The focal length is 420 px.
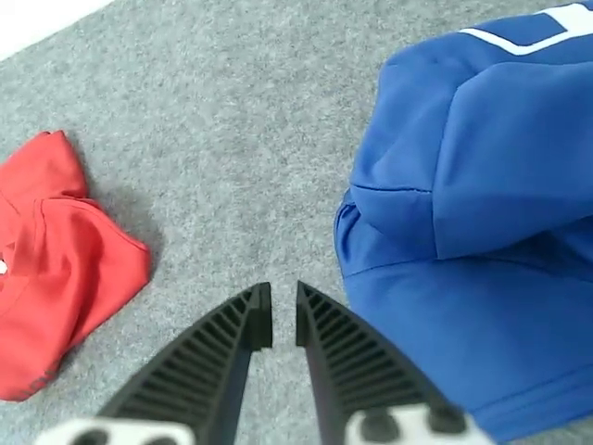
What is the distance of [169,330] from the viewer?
0.289 m

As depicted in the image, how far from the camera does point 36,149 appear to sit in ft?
1.210

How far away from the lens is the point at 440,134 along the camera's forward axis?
0.625 feet

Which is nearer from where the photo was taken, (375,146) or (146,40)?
(375,146)

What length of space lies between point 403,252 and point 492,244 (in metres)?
0.051

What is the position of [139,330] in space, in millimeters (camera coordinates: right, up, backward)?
(-110, -76, -298)

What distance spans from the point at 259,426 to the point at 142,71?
0.306 meters

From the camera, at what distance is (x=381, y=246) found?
24.5 cm

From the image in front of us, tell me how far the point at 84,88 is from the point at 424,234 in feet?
1.154

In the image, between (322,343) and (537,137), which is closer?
(322,343)

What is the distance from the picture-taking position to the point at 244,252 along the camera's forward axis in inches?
11.13

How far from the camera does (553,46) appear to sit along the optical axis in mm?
208

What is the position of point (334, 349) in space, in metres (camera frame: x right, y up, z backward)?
(0.010, -0.030, -0.100)

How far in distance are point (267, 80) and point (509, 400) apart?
258 mm

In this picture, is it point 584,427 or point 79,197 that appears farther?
point 79,197

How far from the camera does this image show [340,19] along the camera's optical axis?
30.7 cm

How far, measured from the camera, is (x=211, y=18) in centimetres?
35.9
